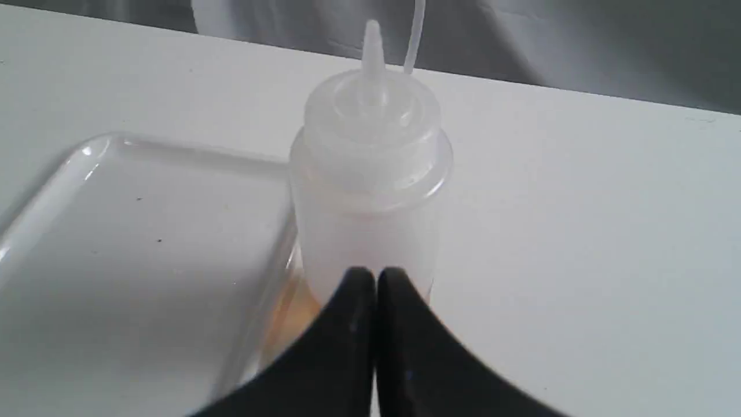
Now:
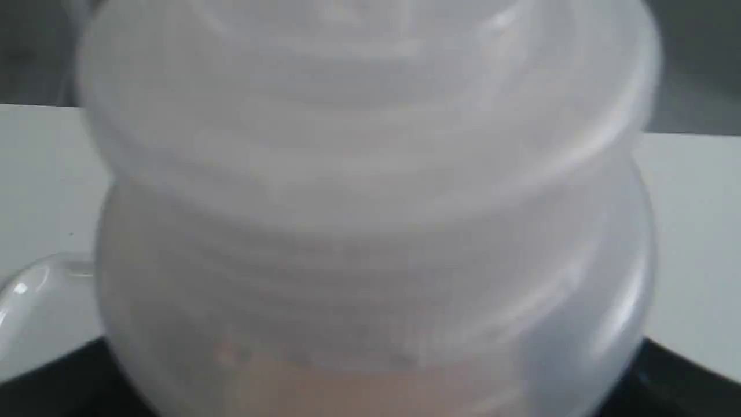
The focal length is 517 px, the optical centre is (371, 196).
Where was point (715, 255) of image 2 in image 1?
[642, 185]
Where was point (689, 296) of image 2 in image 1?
[616, 212]
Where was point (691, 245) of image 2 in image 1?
[624, 177]
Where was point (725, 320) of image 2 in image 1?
[641, 230]
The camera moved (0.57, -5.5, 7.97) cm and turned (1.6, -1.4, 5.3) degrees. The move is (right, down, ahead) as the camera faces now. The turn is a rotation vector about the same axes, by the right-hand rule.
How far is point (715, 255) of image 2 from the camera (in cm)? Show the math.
In image 1: (642, 185)
Lens distortion: small
Without the rotation = (642, 185) rotated by (-1.6, 1.4, -5.3) degrees = (657, 173)
Disparity in y = 173 - 255 = -82 px
Pixels from centre = 173 - 196 = -23 px
Depth = (focal length * move down - pixels from centre * move ahead) / disparity = (517 * (-5.5) - (-23) * 7.97) / (-82) = (-2843.5 - (-183.31)) / (-82) = -2660.19 / (-82) = 32.4 cm
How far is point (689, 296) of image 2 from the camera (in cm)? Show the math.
In image 1: (616, 212)
Lens distortion: small
Without the rotation = (616, 212) rotated by (-1.6, 1.4, -5.3) degrees = (633, 203)
Disparity in y = 203 - 296 = -93 px
Pixels from centre = 203 - 196 = 7 px
Depth = (focal length * move down - pixels from centre * move ahead) / disparity = (517 * (-5.5) - 7 * 7.97) / (-93) = (-2843.5 - 55.79) / (-93) = -2899.29 / (-93) = 31.2 cm
